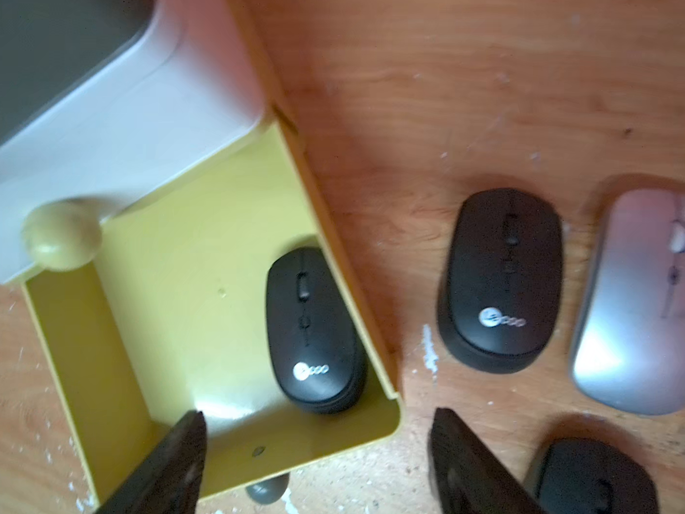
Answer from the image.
Is the x-value of the pink-silver mouse at (655, 301) larger than that of the black mouse at (501, 281) in the image?
Options: no | yes
Answer:
yes
If this photo is mirrored horizontally, which side of the pink-silver mouse at (655, 301) will the black mouse at (501, 281) be on, right or left?
Options: left | right
Answer:
right
